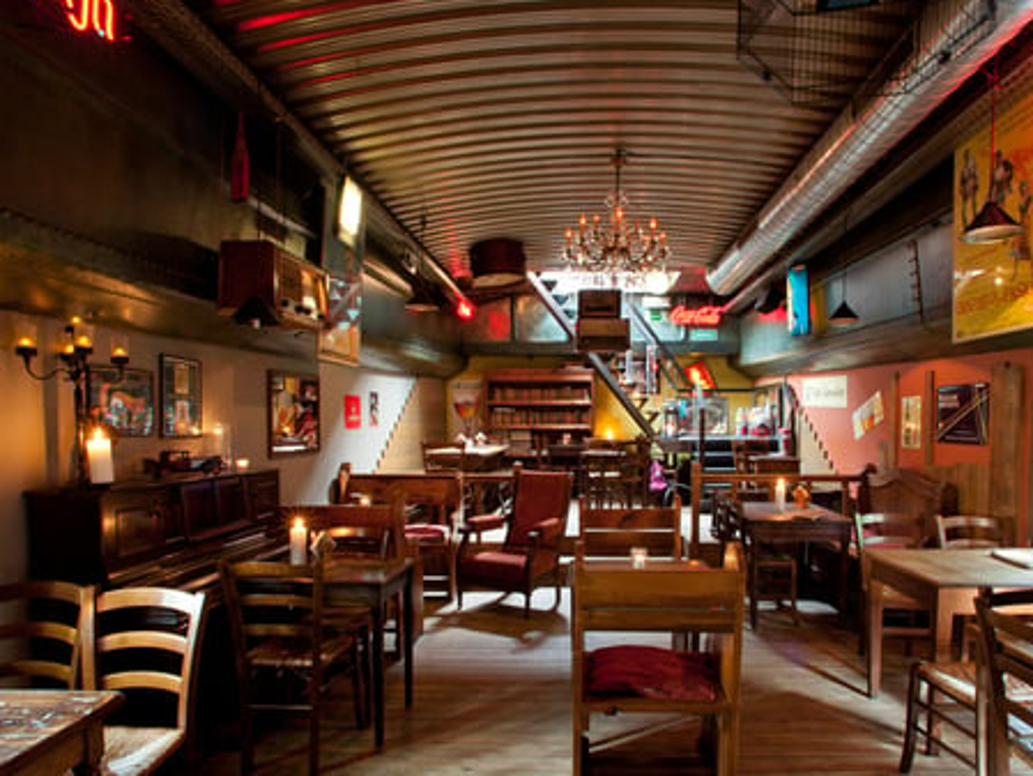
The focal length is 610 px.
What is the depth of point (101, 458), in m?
3.674
